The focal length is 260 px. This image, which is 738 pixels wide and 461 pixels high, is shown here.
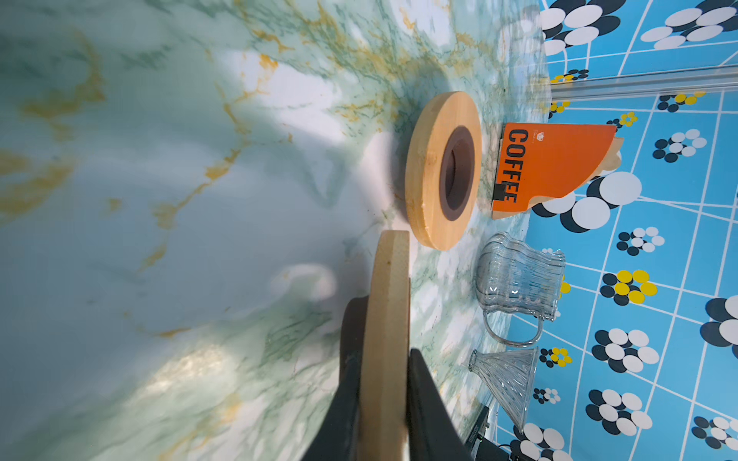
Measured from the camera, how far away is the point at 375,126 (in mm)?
143

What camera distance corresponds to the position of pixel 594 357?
2.149ft

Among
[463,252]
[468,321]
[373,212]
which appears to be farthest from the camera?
[468,321]

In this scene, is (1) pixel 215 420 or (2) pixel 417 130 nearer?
(1) pixel 215 420

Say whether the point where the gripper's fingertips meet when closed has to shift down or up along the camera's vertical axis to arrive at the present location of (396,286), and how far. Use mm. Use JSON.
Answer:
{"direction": "up", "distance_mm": 29}

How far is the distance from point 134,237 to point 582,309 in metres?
0.87

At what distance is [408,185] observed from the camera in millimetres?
146

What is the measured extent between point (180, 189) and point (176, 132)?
0.02m

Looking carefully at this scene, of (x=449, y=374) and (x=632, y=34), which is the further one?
(x=632, y=34)

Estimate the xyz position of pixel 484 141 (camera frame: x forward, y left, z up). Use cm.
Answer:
(29.7, -11.4, 7.7)

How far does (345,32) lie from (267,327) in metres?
0.13

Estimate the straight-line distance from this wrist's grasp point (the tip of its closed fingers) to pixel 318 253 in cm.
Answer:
5.5

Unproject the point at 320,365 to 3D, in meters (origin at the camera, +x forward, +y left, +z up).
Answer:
(0.138, 0.035, -0.076)

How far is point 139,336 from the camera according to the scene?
75 mm

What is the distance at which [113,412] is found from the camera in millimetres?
73

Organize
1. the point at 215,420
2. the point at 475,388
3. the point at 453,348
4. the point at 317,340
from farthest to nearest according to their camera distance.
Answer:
the point at 475,388, the point at 453,348, the point at 317,340, the point at 215,420

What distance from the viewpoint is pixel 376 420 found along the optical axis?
0.214 feet

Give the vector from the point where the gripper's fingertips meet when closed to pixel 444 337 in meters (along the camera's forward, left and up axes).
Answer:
(0.197, -0.068, -0.080)

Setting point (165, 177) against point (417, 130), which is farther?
point (417, 130)

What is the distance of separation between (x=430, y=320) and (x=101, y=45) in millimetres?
259

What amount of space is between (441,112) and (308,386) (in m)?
0.15

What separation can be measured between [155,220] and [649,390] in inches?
36.83

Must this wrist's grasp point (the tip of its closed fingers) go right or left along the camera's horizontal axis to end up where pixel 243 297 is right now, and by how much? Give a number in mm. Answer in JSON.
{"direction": "left", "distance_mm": 53}

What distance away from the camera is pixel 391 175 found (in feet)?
0.53

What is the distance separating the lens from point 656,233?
1.973 feet

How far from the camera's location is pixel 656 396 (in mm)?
589

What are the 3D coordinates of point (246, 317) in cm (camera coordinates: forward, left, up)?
(10.0, 5.4, -3.8)
